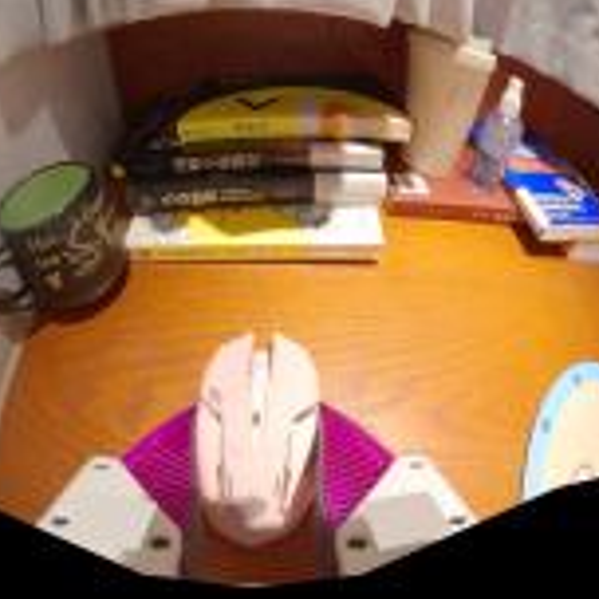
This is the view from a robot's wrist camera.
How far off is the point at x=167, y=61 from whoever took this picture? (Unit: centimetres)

31.5 cm

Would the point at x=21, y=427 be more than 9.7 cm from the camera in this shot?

yep

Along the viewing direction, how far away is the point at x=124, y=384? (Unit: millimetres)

207 mm

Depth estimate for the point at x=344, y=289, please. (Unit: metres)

0.268 m

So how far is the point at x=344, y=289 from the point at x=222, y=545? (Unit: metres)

0.201 m

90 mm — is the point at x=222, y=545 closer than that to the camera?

nope

